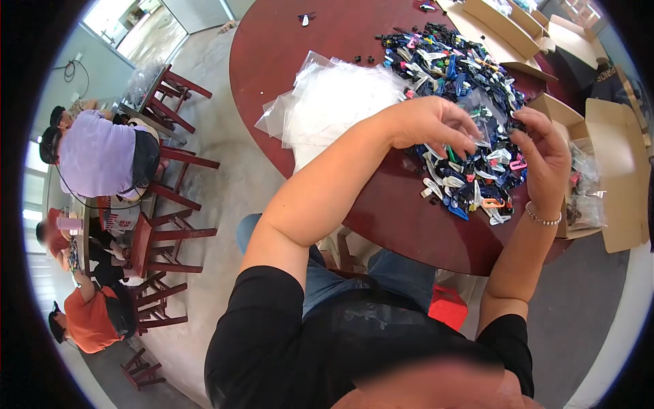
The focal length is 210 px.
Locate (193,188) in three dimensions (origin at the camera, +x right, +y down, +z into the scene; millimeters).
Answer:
(-1100, -120, 1232)

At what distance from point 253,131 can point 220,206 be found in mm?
1105

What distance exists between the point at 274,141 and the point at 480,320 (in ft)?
1.59

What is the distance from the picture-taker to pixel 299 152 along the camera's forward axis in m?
0.33

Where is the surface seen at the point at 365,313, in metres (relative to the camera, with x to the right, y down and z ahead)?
(0.027, 0.143, 0.250)

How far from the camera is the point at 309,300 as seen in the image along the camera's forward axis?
1.667ft

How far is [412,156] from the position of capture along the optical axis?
329 mm

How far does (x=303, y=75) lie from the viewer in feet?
1.07

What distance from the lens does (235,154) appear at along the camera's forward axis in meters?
1.25

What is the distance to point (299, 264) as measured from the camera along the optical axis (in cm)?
26.9

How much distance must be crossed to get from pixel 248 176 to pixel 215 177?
26.4 cm

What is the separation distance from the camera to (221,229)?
1.20 meters

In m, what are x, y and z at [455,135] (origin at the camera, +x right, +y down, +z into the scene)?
(0.132, -0.083, 0.216)

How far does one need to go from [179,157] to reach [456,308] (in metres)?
1.75

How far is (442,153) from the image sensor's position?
27.6cm

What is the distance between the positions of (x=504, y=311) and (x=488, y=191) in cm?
21.1

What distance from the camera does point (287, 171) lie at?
0.34 meters
